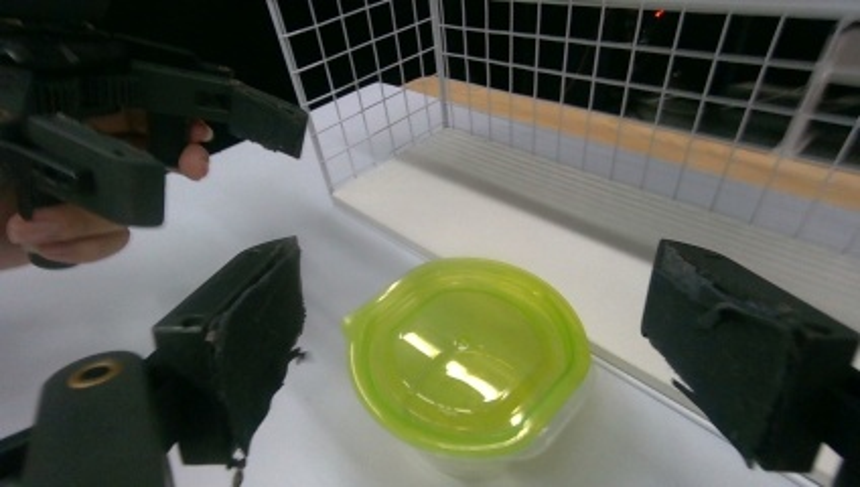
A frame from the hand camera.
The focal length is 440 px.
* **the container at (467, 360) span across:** 0.100 metres
